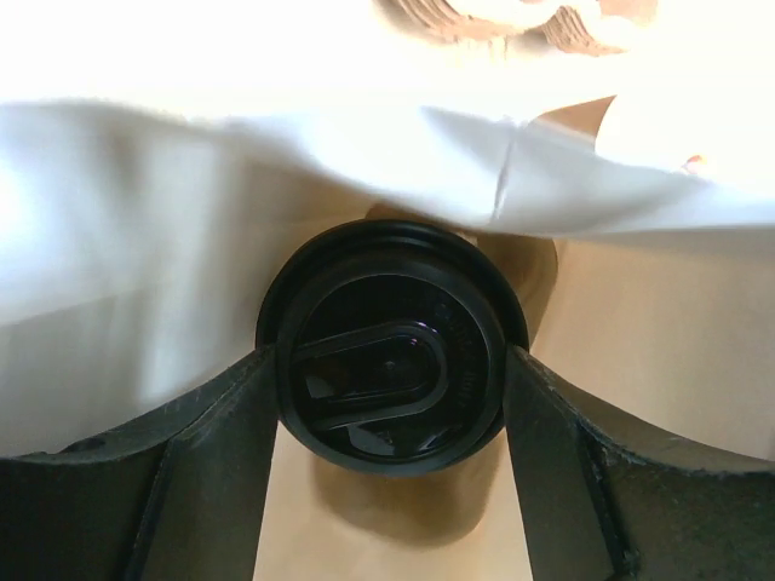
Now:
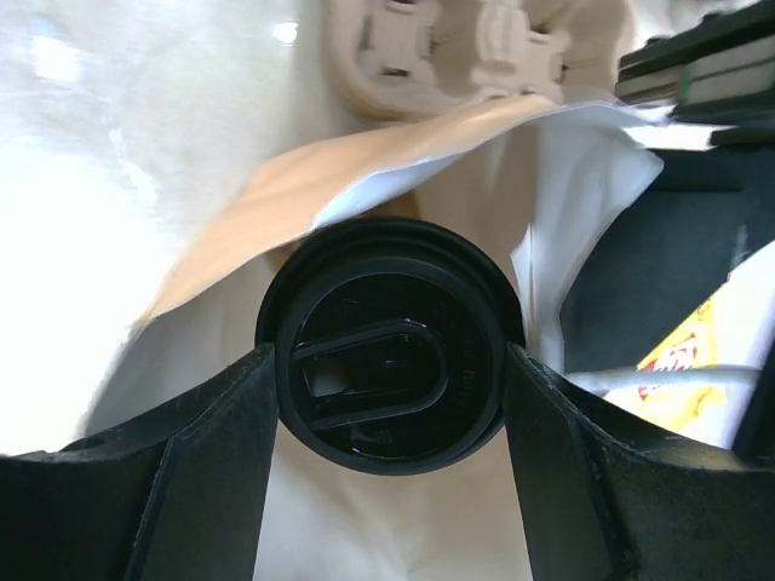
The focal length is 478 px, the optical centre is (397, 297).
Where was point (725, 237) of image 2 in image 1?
moved
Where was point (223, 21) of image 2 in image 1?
out of view
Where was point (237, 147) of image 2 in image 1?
[285, 67]
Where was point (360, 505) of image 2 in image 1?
hidden
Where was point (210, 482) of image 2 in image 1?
on the gripper
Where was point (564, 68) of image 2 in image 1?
out of view
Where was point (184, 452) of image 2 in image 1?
on the gripper
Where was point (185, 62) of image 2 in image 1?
out of view
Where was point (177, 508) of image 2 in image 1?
on the gripper
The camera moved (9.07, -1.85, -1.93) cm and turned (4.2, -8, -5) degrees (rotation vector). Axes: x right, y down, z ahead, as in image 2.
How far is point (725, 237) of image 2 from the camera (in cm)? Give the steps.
In image 1: it moved, so can't triangulate
Estimated depth ≈ 13.9 cm
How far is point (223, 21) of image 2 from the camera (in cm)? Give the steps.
In image 1: out of view, so can't triangulate
Estimated depth ≈ 29.5 cm
